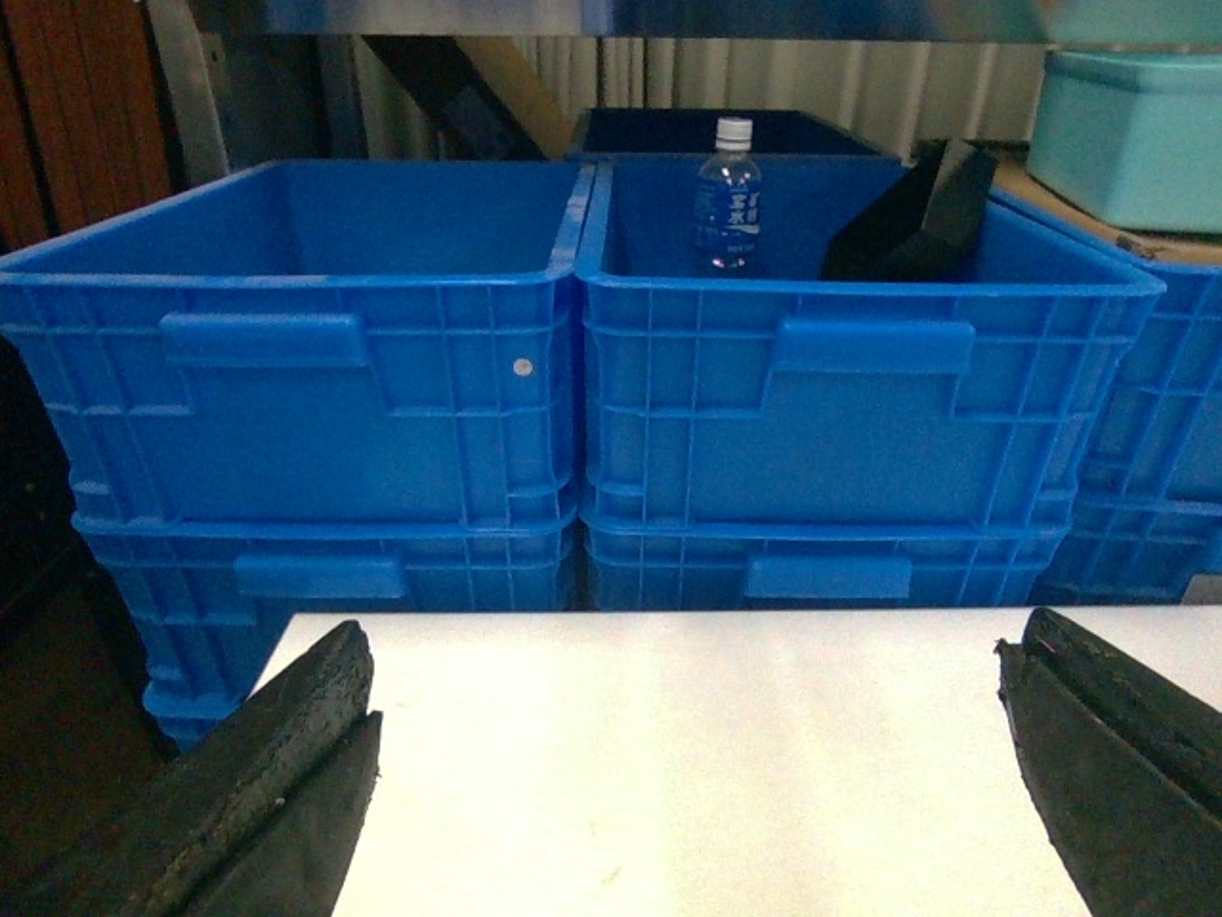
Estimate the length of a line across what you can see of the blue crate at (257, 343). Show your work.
Actual size ≈ 30.0 cm
Opposite edges: (16, 343), (571, 343)
Size in pixels = 571 - 16 = 555 px
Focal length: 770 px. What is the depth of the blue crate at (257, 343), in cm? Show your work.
Distance = focal length × actual size / size in pixels = 770 × 30.0 / 555 = 41.6 cm
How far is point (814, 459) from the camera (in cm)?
45.4
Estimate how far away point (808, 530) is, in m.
0.48
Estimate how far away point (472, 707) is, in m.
0.42
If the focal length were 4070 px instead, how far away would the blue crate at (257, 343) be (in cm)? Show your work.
Distance = focal length × actual size / size in pixels = 4070 × 30.0 / 555 = 220.0 cm
